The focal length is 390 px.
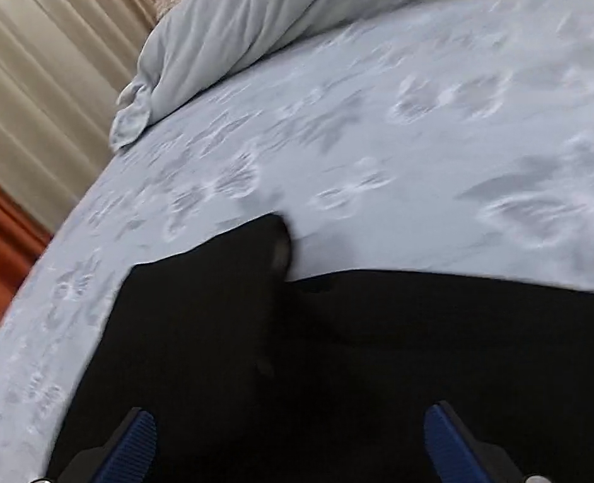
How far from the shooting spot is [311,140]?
1.330 feet

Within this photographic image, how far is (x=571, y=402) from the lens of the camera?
0.393 feet

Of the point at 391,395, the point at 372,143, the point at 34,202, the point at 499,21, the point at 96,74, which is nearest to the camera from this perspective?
the point at 391,395

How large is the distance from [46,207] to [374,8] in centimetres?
137.0

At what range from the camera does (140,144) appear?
875 mm

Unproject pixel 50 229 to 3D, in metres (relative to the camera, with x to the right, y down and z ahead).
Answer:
(-0.988, -0.082, 1.344)

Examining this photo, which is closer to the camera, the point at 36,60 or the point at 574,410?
the point at 574,410

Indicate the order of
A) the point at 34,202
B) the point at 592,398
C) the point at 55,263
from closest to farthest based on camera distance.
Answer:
1. the point at 592,398
2. the point at 55,263
3. the point at 34,202

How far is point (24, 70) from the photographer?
1272 mm

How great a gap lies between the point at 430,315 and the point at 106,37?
2.107m

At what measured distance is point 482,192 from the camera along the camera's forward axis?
235mm

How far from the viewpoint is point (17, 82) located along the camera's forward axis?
1.246 m

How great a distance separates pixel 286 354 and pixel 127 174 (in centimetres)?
65.8

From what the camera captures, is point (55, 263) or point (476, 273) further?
point (55, 263)

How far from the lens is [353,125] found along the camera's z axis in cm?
38.4

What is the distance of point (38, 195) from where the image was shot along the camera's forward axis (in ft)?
4.306

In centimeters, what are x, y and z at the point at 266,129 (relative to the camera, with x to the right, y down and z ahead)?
(-3.9, -14.8, 49.4)

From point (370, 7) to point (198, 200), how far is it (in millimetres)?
562

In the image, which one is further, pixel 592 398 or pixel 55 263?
pixel 55 263

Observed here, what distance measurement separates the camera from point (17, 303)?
0.642 meters

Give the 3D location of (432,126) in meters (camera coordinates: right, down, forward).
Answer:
(0.117, -0.104, 0.317)

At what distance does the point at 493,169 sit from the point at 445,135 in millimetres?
67
